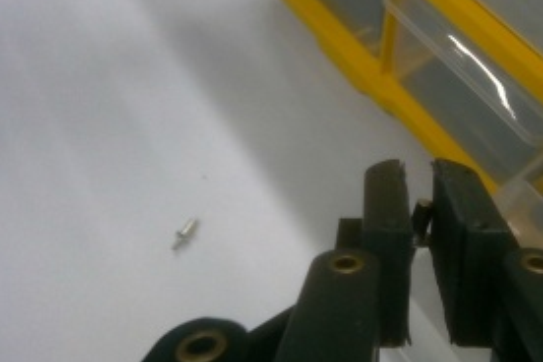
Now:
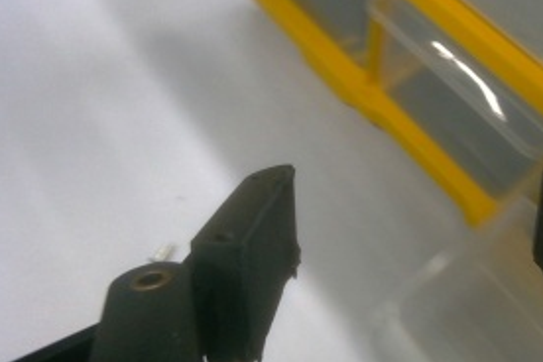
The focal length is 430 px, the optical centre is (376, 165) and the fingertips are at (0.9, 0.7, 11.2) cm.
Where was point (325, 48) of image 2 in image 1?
[341, 38]
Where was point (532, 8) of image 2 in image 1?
[535, 4]
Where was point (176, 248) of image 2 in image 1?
[199, 223]
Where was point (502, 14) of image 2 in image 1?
[508, 9]
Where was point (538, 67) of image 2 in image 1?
[539, 59]
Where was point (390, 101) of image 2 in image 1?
[402, 89]
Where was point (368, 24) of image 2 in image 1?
[383, 16]
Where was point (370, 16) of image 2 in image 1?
[385, 8]
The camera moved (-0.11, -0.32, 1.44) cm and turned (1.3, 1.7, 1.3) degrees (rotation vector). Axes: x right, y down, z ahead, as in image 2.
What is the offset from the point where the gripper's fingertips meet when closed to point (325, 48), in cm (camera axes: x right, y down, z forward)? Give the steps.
In image 1: (341, 38)
Lens distortion: small
Without the rotation = (341, 38) rotated by (-1.3, -1.7, -1.3) degrees = (326, 49)
Shift in x = 326 − 325 = 1 px, too small to triangulate
Depth ≈ 29.1 cm
Right of the camera = (x − centre x) × depth / focal length = (325 − 376) × 29.1 / 430 = -3.5 cm
Down from the camera = (y − centre y) × depth / focal length = (48 − 165) × 29.1 / 430 = -7.9 cm
Offset = (right, down, depth) − fingertips = (-3.5, -7.9, 29.1) − (0.9, 0.7, 11.2) = (-4.4, -8.6, 17.9) cm
Between the fingers? no
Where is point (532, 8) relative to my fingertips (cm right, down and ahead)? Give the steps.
In image 1: (535, 4)
Lens distortion: small
Without the rotation = (535, 4) rotated by (-1.3, -1.7, -1.3) degrees = (516, 13)
Shift in x = 516 − 532 = -16 px
Pixels from centre = 516 − 376 = 140 px
Depth = (focal length × move right − pixels from centre × move ahead) / shift = (430 × (-0.11) − 140 × 1.44) / (-16) = (-47.3 − 201.6) / (-16) = -248.9 / (-16) = 15.6 cm
Right of the camera = (x − centre x) × depth / focal length = (532 − 376) × 15.6 / 430 = 5.7 cm
Down from the camera = (y − centre y) × depth / focal length = (8 − 165) × 15.6 / 430 = -5.7 cm
Offset = (right, down, depth) − fingertips = (5.7, -5.7, 15.6) − (0.9, 0.7, 11.2) = (4.8, -6.4, 4.4) cm
Between the fingers? no
